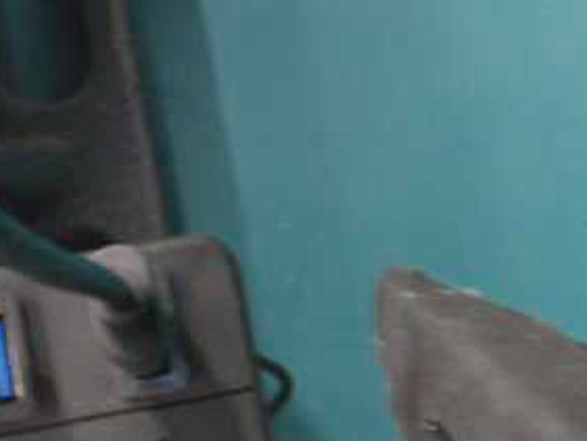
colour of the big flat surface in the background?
teal blue
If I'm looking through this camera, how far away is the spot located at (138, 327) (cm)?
Approximately 16.8 cm.
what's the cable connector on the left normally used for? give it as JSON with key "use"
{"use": "carrying power or data to a device"}
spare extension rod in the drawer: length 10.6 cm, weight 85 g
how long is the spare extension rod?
The spare extension rod is 10.6 cm long.
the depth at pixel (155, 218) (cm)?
It's roughly 23.1 cm from the lens.
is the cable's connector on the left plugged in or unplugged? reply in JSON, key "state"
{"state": "plugged in"}
